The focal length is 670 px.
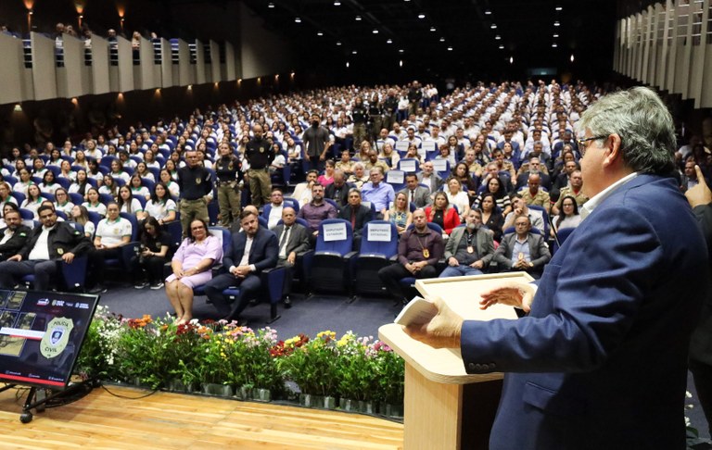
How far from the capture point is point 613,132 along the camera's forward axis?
133 cm

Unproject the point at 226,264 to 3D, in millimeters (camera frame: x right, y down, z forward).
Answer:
(-1380, 421, 7164)

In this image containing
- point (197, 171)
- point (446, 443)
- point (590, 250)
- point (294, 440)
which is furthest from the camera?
point (197, 171)

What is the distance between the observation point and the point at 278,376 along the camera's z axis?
13.1ft

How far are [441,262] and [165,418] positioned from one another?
13.4 ft

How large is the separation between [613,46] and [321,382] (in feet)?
110

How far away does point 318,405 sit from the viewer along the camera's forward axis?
12.6 feet

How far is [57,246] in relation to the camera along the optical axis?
26.2 ft

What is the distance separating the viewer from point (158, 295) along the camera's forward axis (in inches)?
320

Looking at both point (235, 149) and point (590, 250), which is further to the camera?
point (235, 149)

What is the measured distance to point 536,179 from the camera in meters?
8.45

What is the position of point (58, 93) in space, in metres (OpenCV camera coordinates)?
(-7.60, -3.35, 17.16)

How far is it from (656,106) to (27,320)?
11.7 ft

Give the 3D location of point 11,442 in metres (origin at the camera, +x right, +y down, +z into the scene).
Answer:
(-1.70, 1.07, 3.31)

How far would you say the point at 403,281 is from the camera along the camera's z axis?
715 centimetres

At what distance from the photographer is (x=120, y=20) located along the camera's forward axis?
78.5ft

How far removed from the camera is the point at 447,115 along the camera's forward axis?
54.7ft

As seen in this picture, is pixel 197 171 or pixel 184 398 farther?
pixel 197 171

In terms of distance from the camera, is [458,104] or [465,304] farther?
[458,104]

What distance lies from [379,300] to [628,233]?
6.52 metres

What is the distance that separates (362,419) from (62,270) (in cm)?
557

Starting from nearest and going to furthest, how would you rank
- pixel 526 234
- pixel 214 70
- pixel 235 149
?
pixel 526 234
pixel 235 149
pixel 214 70

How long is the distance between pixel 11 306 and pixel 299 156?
413 inches
